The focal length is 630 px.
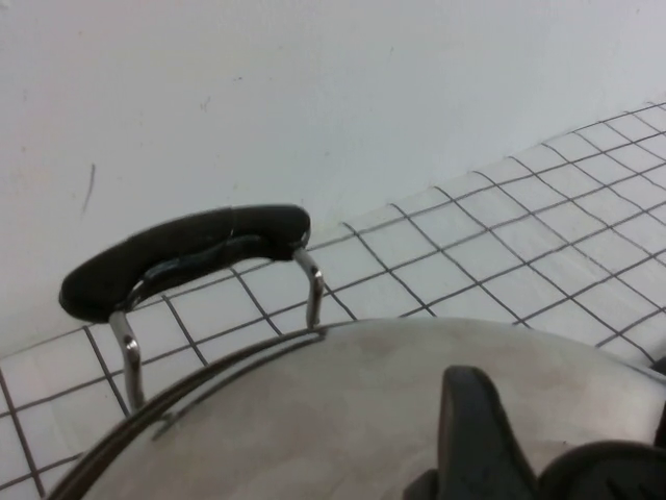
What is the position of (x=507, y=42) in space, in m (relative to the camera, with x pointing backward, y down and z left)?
(-0.466, -0.159, -0.131)

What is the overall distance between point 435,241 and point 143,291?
0.336 metres

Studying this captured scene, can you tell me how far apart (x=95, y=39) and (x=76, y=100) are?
1.18 inches

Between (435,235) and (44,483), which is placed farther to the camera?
(435,235)

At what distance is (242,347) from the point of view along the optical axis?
38.4cm

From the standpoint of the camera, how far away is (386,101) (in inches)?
16.74

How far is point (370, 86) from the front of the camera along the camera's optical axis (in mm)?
407

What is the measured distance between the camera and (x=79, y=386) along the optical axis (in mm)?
345

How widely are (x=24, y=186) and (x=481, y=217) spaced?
0.357 metres

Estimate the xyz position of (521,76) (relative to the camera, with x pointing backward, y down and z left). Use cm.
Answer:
(-50.8, -14.6, -15.5)

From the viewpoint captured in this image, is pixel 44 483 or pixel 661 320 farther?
pixel 661 320

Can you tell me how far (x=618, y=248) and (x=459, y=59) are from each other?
8.36 inches

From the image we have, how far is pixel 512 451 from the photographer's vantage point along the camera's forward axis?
0.273 feet

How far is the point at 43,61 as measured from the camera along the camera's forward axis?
27.2 centimetres

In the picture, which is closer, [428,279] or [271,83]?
[271,83]

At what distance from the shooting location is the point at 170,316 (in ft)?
1.298

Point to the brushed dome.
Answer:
(312, 416)

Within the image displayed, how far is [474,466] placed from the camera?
7.9cm
